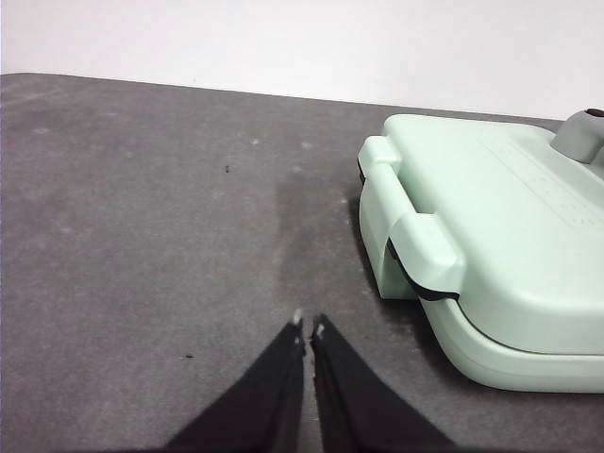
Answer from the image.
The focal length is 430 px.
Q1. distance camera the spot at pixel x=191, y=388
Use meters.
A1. 0.233 m.

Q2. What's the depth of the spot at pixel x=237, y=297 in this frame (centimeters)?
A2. 29.5 cm.

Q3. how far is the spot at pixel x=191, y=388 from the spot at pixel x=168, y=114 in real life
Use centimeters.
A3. 42.5 cm.

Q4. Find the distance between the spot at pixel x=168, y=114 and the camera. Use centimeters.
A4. 56.5 cm.

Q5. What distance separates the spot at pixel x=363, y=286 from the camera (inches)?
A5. 12.6 in.

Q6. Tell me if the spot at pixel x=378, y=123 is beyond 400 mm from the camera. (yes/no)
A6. Yes.

